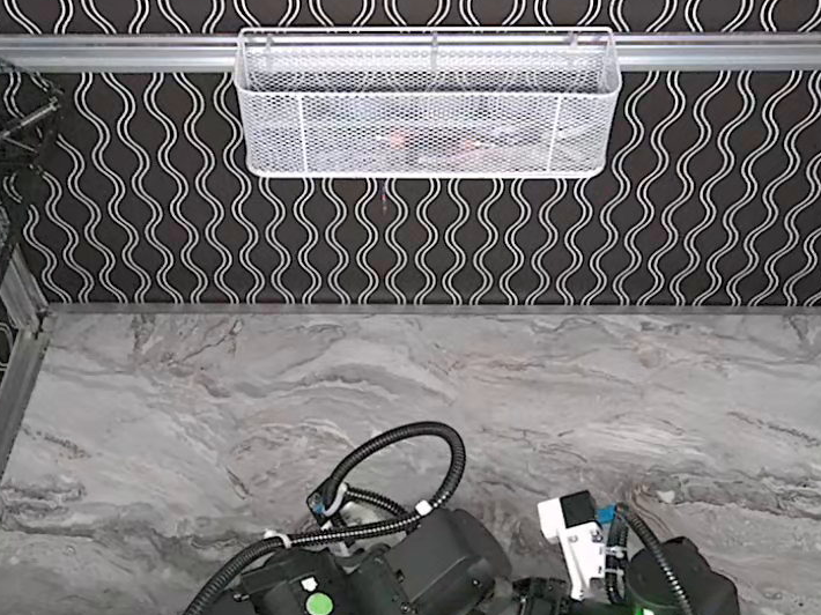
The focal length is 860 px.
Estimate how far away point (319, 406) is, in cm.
112.0
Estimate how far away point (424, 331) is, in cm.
120.2
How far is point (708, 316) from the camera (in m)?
1.232
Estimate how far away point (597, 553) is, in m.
0.702
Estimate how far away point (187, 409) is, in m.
1.116
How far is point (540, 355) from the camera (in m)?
1.177
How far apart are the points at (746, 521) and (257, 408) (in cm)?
61.3
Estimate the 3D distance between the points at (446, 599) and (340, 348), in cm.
68.2
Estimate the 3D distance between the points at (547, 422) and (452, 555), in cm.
60.1
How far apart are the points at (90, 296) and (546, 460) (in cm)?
69.3
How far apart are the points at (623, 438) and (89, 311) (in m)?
0.767
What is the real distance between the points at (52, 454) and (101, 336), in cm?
20.6
